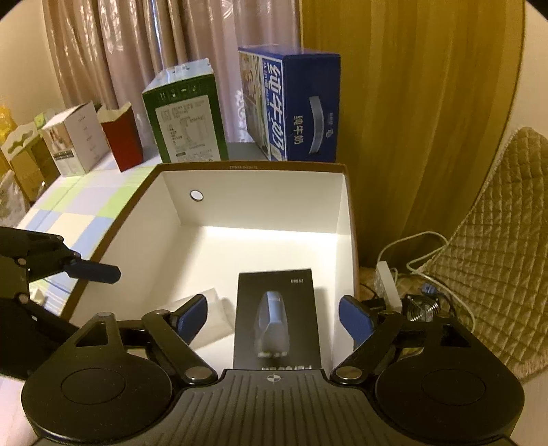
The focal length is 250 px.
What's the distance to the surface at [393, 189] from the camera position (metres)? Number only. 0.587
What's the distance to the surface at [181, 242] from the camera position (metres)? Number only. 0.368
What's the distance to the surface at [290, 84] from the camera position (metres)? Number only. 0.302
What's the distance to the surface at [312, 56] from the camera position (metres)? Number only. 0.281
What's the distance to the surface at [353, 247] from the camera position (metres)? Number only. 0.207
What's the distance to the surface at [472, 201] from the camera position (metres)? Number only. 0.558
